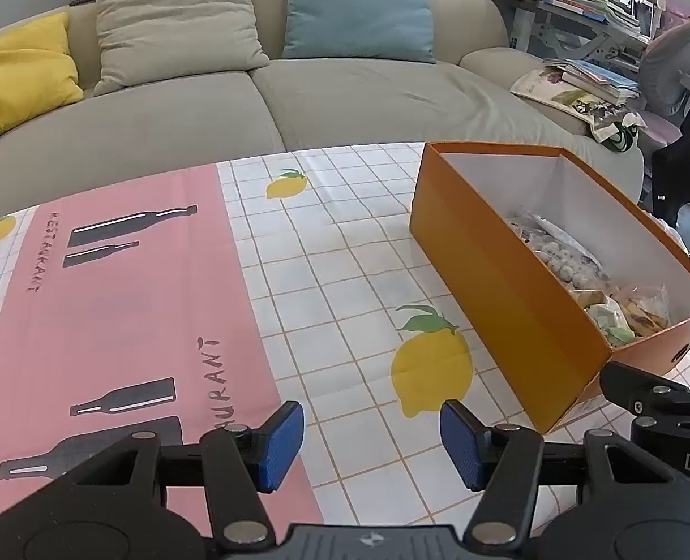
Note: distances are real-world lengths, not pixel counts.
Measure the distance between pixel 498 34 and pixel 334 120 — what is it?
1022 mm

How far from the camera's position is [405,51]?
1075 mm

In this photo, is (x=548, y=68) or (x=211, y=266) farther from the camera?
(x=548, y=68)

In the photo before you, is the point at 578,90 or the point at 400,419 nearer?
the point at 400,419

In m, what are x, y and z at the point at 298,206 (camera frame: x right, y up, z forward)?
(-0.058, 0.091, 0.516)

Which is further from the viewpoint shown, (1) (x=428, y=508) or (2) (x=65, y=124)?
(2) (x=65, y=124)

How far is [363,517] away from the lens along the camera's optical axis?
0.25m

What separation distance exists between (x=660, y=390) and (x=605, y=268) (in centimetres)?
38.5

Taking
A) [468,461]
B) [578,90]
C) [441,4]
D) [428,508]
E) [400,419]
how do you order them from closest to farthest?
[468,461] < [428,508] < [400,419] < [578,90] < [441,4]

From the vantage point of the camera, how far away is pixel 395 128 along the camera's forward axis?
73.2 centimetres

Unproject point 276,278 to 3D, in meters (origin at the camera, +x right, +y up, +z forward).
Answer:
(-0.068, 0.002, 0.416)

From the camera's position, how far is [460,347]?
367 mm

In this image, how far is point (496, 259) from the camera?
33.7 centimetres

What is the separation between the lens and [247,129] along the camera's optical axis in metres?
0.70

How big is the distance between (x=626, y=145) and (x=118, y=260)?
115.8 cm

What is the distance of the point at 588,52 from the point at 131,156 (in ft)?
4.82

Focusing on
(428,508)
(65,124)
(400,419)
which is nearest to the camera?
(428,508)

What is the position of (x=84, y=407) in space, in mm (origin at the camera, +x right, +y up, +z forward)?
(-218, -100, 290)

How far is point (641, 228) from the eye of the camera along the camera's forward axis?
38.0cm

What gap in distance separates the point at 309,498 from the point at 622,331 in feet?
0.93

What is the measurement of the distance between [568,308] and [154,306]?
35.5 centimetres

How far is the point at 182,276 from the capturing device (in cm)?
40.9

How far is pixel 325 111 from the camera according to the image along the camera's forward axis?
0.76m
